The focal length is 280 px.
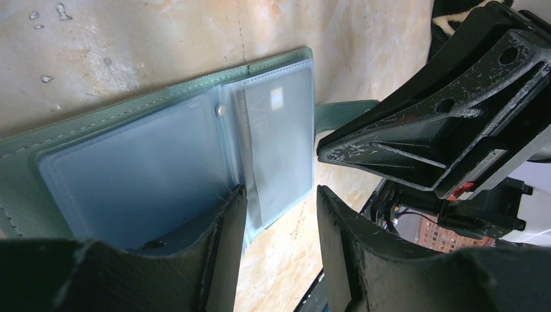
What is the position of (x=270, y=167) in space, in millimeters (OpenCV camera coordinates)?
(-5, 7, 161)

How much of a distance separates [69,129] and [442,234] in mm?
916

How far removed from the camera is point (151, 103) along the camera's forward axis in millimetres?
103

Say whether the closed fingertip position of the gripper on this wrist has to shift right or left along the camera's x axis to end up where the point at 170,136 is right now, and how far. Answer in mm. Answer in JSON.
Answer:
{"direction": "left", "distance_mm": 43}

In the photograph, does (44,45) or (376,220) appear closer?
(44,45)

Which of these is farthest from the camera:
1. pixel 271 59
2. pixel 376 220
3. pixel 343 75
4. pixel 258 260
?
pixel 376 220

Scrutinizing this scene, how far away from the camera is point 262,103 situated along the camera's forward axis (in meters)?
0.143

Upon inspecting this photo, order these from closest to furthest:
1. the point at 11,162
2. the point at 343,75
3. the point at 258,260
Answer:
1. the point at 11,162
2. the point at 258,260
3. the point at 343,75

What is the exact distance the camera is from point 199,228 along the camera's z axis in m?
0.088

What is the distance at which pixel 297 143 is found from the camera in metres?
0.175

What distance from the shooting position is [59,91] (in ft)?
0.265

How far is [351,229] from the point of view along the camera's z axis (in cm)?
8.8

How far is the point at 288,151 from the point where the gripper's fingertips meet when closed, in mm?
31

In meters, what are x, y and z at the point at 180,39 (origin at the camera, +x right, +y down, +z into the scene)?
(-0.038, -0.044, 0.107)

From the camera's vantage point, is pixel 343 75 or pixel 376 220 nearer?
pixel 343 75

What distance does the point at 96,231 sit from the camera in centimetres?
9.6

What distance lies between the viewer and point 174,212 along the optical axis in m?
0.119

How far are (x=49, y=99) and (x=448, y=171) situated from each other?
19.5 centimetres

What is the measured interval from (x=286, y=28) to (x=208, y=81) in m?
0.061

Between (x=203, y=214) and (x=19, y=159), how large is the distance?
5.5cm

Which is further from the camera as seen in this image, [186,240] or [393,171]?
[393,171]

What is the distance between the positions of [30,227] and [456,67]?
0.639ft

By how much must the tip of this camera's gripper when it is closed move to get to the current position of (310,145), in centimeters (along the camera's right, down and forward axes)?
(2.0, -2.6, 3.8)

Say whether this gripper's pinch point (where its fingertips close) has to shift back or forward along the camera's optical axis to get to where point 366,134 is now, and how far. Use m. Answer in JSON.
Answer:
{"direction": "forward", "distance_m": 0.021}

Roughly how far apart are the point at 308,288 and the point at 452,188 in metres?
0.170

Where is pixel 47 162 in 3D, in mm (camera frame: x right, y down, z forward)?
(-68, 2, 80)

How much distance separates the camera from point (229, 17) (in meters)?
0.122
